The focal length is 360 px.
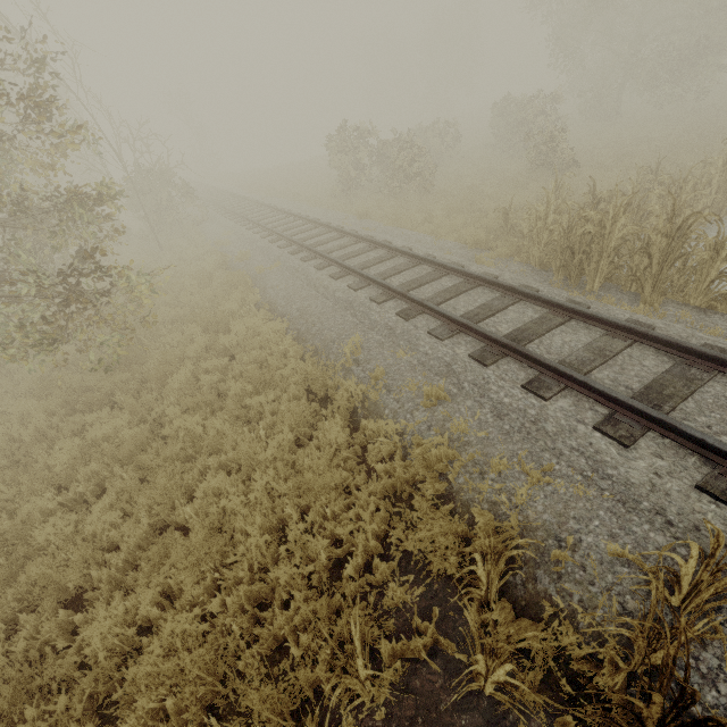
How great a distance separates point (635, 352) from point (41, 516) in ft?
29.4

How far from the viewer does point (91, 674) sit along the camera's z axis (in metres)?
3.46

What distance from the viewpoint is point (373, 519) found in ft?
14.5

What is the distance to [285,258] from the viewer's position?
462 inches

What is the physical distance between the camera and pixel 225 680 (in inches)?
140

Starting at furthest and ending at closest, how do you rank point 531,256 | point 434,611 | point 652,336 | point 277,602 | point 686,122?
1. point 686,122
2. point 531,256
3. point 652,336
4. point 277,602
5. point 434,611

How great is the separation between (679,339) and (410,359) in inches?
157

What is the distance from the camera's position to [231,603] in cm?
385

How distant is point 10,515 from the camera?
18.0ft

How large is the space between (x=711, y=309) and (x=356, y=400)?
6.40 m

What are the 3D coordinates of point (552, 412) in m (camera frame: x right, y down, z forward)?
(2.43, 0.64, 4.68)

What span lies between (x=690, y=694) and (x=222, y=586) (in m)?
3.94

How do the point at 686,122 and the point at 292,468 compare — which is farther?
the point at 686,122

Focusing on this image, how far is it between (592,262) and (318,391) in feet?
18.8

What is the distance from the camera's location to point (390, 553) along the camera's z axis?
14.0ft

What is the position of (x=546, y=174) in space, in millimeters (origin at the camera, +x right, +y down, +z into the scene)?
(7618, -7853, 15094)

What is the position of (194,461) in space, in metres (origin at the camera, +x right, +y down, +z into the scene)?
(-2.80, 1.63, 6.02)

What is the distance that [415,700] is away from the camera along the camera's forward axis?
323 centimetres

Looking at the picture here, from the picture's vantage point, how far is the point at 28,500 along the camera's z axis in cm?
556

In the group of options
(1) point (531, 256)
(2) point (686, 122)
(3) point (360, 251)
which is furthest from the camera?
(2) point (686, 122)

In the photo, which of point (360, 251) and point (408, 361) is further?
point (360, 251)

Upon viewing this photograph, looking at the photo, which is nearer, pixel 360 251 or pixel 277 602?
pixel 277 602
